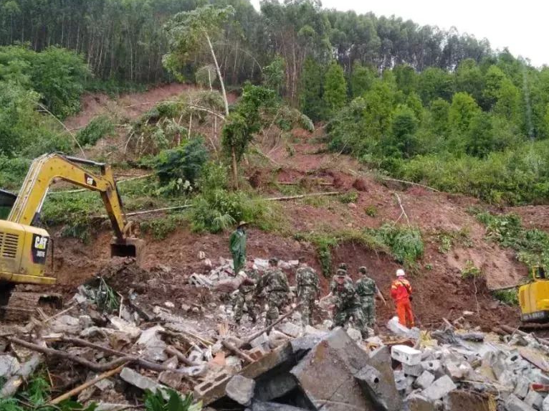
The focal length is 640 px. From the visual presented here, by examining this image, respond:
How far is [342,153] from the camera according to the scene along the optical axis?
3065 cm

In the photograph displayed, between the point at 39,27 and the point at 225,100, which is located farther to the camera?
the point at 39,27

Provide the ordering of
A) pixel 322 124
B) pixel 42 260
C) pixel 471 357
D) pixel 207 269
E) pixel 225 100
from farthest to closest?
pixel 322 124
pixel 225 100
pixel 207 269
pixel 42 260
pixel 471 357

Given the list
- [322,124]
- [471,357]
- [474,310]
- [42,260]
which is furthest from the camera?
[322,124]

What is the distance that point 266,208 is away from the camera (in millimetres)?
17784

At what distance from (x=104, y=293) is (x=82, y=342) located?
4.41 m

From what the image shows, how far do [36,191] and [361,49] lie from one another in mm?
47903

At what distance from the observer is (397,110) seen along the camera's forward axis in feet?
117

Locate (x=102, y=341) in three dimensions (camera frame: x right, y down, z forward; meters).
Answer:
(-1.90, 1.51, 7.39)

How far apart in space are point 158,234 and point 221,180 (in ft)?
9.42

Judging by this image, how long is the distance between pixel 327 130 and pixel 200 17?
10876 mm

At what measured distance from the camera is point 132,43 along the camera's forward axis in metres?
44.5

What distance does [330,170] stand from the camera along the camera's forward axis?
2411cm

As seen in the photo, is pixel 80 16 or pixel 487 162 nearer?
pixel 487 162

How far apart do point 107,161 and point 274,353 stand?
18614 millimetres

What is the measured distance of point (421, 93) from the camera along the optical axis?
46.8 meters

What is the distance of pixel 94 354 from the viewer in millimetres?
6736

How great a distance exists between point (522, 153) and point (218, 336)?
2496cm

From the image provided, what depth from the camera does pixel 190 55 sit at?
2641 cm

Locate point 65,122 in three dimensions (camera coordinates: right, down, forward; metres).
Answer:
(-10.85, -4.35, 34.09)

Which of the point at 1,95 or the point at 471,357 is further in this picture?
the point at 1,95

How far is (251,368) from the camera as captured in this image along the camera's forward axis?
230 inches

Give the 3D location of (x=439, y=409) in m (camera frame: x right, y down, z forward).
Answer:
(1.56, 1.93, 6.08)
